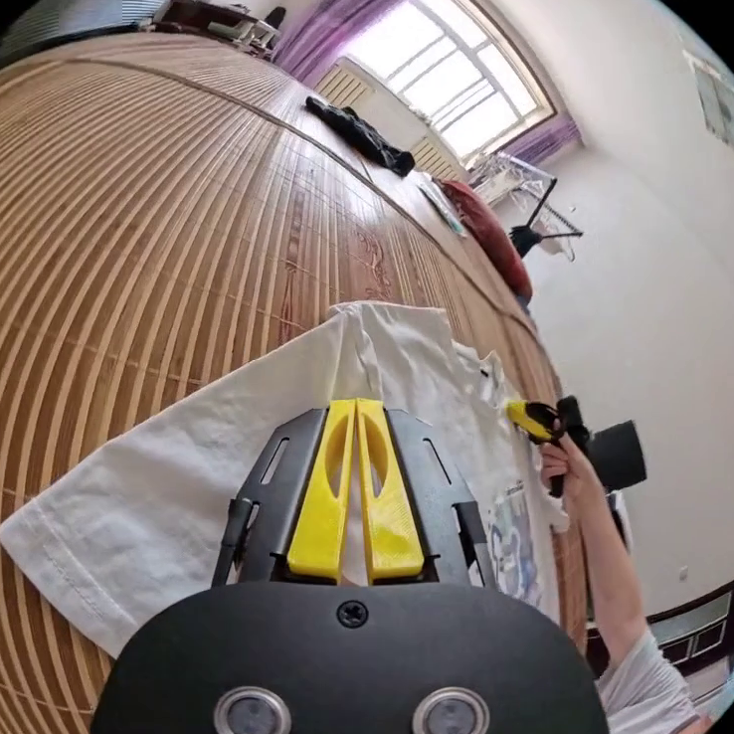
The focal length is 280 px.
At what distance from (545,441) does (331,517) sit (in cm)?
45.1

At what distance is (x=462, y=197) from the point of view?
120.9 cm

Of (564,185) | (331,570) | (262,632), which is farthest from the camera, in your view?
(564,185)

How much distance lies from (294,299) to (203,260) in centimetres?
7.8

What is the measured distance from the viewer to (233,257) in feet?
0.65

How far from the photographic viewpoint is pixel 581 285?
2.52 metres

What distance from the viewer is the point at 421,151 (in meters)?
2.89

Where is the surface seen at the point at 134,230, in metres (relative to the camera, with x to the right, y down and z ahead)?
(-0.161, -0.103, 0.146)

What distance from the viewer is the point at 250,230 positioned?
8.92 inches

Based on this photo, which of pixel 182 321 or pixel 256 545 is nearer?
pixel 256 545

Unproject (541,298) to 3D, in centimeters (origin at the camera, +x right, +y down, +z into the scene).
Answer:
(201.4, -82.7, 290.1)

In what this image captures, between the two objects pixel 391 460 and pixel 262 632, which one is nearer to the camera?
pixel 262 632

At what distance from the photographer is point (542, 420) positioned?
398 mm

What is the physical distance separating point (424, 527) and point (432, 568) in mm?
11

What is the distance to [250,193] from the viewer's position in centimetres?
25.1

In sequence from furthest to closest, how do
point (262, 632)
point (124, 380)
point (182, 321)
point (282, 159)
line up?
point (282, 159) → point (182, 321) → point (124, 380) → point (262, 632)

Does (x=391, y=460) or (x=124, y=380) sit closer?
(x=391, y=460)

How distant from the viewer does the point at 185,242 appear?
0.570 ft

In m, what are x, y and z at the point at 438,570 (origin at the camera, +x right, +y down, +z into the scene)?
(0.018, 0.048, 0.055)

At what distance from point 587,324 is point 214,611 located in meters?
3.37

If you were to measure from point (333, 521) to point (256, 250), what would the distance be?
22.5 centimetres

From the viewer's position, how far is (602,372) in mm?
2223

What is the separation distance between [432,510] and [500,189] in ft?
11.31
